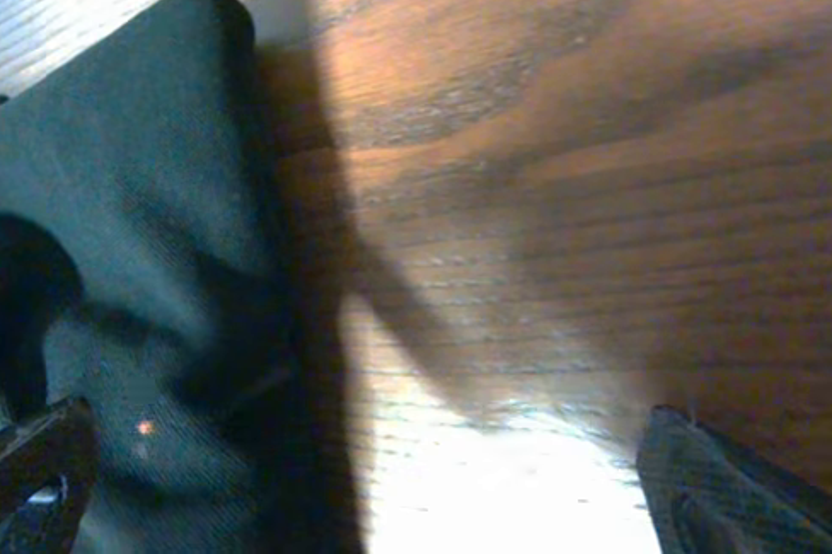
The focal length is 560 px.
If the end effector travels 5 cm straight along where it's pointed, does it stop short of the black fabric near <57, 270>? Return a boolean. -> True
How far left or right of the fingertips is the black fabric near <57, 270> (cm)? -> 8.9 left
